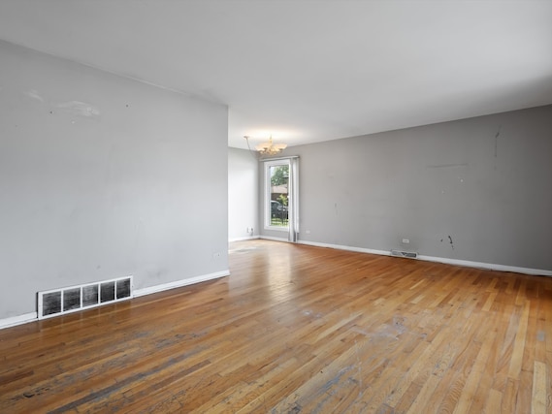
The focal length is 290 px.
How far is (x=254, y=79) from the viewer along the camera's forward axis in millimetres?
3691

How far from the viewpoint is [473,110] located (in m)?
4.92

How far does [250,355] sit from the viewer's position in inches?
91.0

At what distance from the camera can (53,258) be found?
3.12 meters

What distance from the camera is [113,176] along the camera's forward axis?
3.56 m

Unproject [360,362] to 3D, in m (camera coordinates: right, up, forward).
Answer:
(0.64, -1.18, 2.21)

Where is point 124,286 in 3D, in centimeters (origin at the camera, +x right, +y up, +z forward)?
(-188, -99, 364)

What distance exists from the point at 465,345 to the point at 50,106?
464cm

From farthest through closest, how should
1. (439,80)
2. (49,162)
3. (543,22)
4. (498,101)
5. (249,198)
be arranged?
1. (249,198)
2. (498,101)
3. (439,80)
4. (49,162)
5. (543,22)

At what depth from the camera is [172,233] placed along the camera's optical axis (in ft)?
13.5

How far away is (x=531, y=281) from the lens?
436 centimetres

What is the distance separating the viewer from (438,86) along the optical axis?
3.92 meters

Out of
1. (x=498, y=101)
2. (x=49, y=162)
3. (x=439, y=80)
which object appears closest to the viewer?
(x=49, y=162)

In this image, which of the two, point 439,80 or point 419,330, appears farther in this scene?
point 439,80

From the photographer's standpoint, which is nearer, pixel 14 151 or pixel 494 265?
pixel 14 151

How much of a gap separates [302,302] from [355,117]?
11.9 feet

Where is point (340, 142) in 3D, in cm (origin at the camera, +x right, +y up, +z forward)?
(164, 163, 729)

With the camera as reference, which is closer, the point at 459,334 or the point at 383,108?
the point at 459,334

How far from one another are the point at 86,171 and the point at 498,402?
4171 millimetres

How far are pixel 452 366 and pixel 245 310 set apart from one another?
1.99 meters

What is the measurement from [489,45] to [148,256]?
179 inches

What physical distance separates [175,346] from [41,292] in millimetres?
1706

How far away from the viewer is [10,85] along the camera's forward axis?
289 cm
